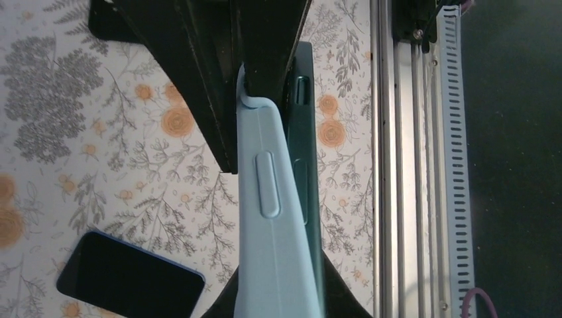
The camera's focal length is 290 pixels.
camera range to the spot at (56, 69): 34.1 centimeters
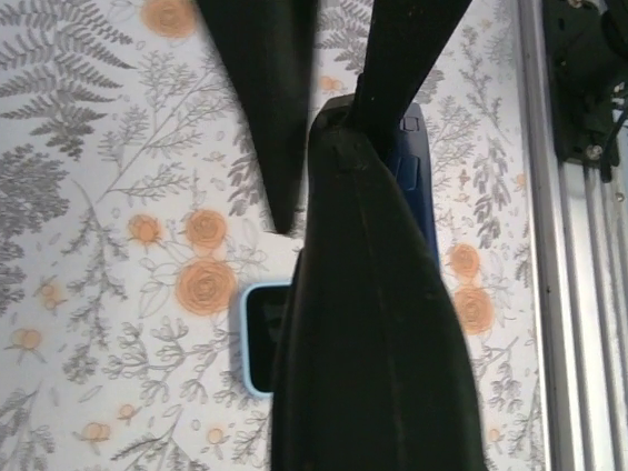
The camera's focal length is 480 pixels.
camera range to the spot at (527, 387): 36.4 centimeters
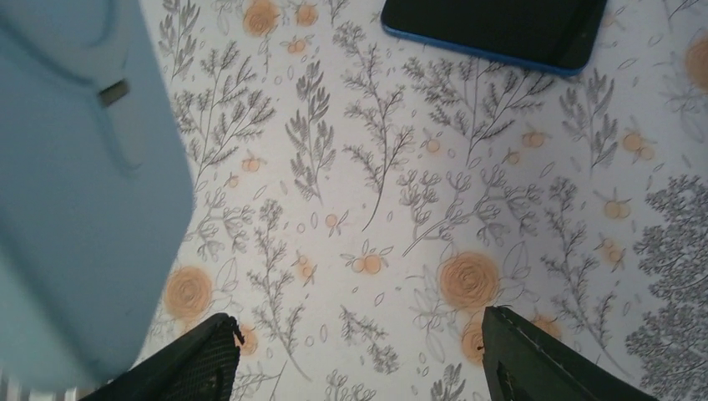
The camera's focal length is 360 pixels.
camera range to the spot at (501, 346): 8.6 centimeters
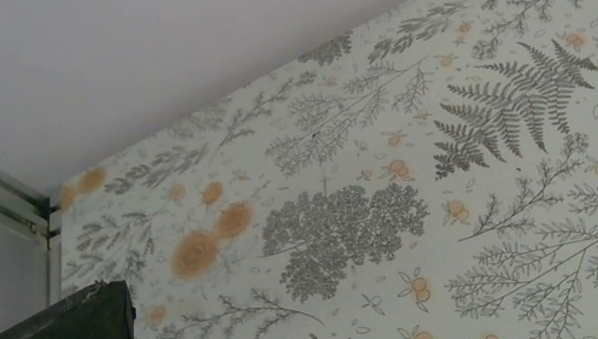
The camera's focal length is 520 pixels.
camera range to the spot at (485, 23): 44.2 centimeters
